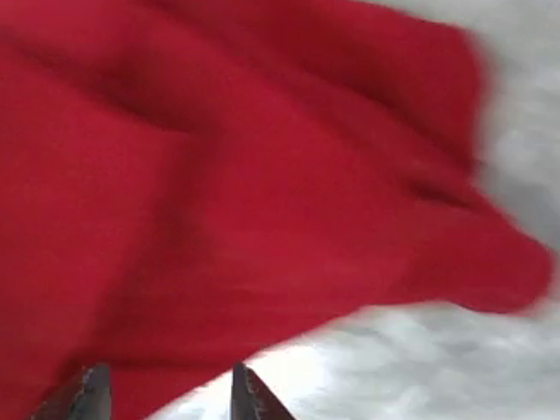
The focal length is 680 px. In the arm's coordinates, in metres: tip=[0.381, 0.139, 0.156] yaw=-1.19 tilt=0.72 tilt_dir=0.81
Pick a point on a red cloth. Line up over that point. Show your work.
Red cloth: at (149, 167)
Spot straight below the gripper: (270, 294)
Gap right in the image ≈ -0.032 m
Gap up in the image ≈ 0.044 m
Image right, in the arm's axes = (cos(yaw), sin(yaw)) = (cos(-1.19), sin(-1.19)) = (0.372, -0.928)
Image up, in the arm's axes = (-sin(yaw), cos(yaw)) = (0.928, 0.372)
Move = gap right · image right + gap up · image up = -0.032 · (0.372, -0.928) + 0.044 · (0.928, 0.372) = (0.029, 0.046) m
Goal = tip + move = (0.381, 0.139) + (0.029, 0.046) = (0.410, 0.185) m
Distance to move = √(0.029² + 0.046²) = 0.054 m
Already lined up (within 0.02 m)? 0.054 ≥ 0.02, so no
